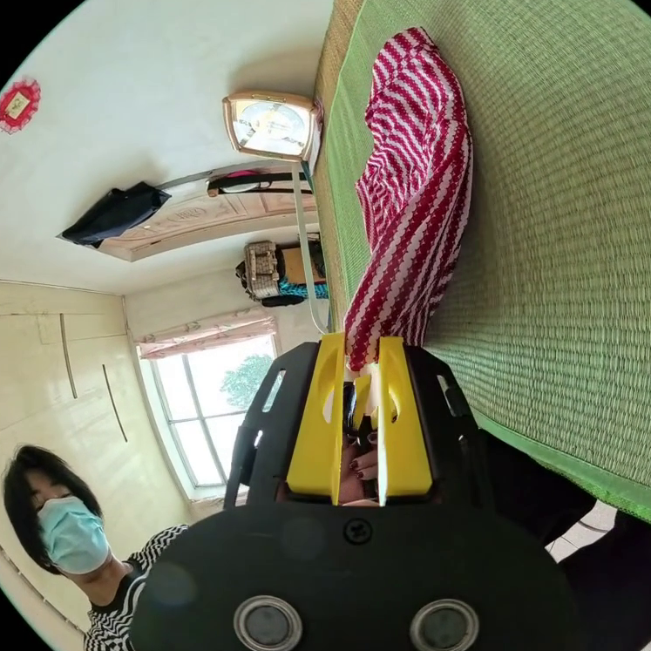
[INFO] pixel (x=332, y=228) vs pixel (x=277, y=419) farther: pixel (x=332, y=228)
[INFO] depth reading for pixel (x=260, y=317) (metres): 2.38
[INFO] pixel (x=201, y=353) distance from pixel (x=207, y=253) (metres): 1.16
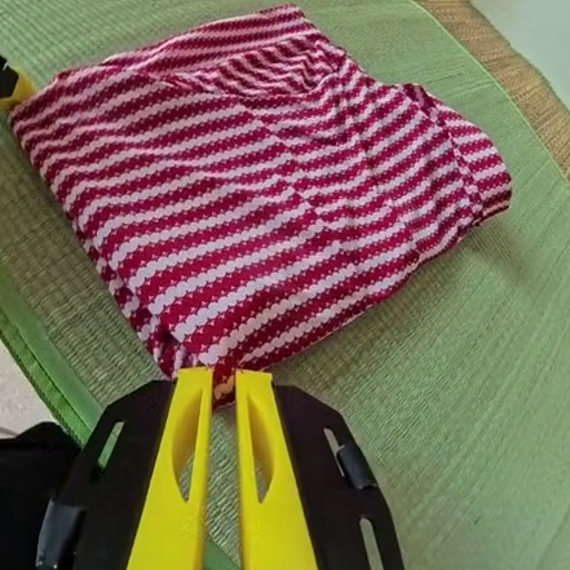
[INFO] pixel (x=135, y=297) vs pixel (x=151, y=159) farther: pixel (x=151, y=159)
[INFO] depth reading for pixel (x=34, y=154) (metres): 0.16
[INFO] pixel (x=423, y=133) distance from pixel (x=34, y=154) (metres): 0.26
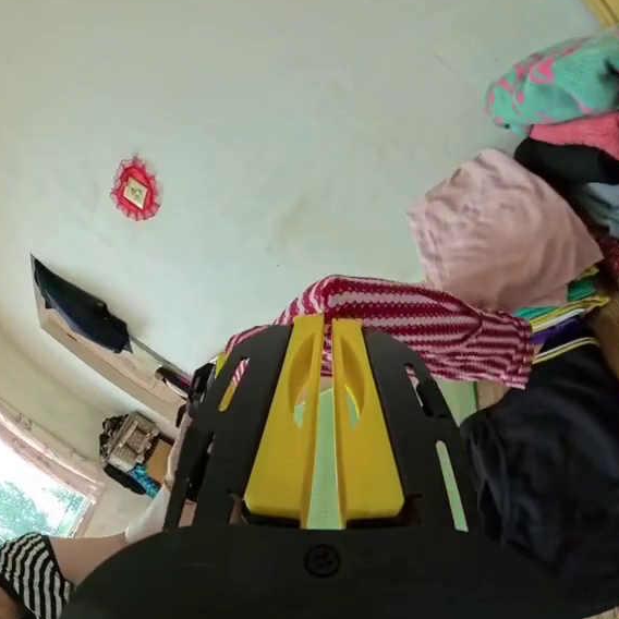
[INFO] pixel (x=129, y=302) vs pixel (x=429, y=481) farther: pixel (x=129, y=302)
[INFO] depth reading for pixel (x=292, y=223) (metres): 0.80
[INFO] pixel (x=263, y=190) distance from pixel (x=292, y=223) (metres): 0.12
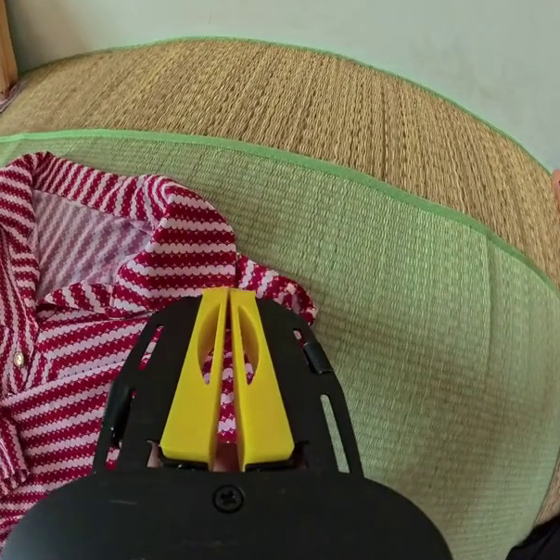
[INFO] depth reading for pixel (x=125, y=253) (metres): 0.16
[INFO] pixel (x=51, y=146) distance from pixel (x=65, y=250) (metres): 0.15
